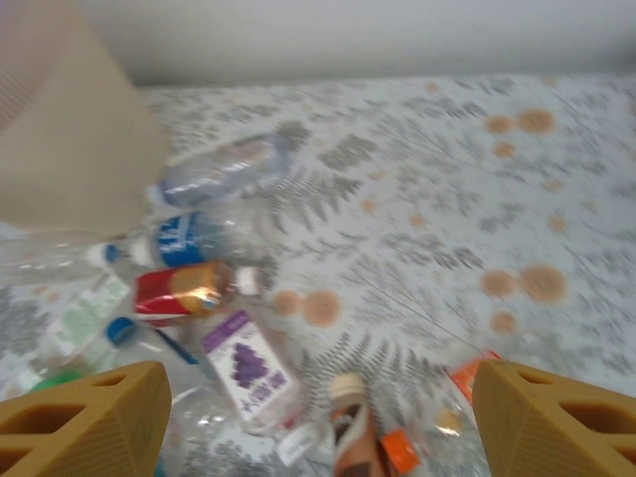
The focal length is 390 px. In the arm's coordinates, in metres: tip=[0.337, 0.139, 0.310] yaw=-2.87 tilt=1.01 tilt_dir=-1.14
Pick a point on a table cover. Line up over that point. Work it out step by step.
Table cover: at (447, 199)
Spot straight below the gripper: (399, 439)
Error right in the image ≈ 0.075 m
Error up in the image ≈ 0.239 m
Image right, in the arm's axes = (cos(yaw), sin(yaw)) = (cos(-2.87), sin(-2.87)) = (-0.963, -0.268)
Image up, in the arm's axes = (-sin(yaw), cos(yaw)) = (0.268, -0.963)
Move = error right × image right + error up × image up = 0.075 × (-0.963, -0.268) + 0.239 × (0.268, -0.963) = (-0.008, -0.250) m
Goal = tip + move = (0.337, 0.139) + (-0.008, -0.250) = (0.329, -0.111) m
Length of the move = √((-0.008)² + (-0.250)²) = 0.250 m
Lined up before moving (within 0.02 m)? 0.250 ≥ 0.02, so no
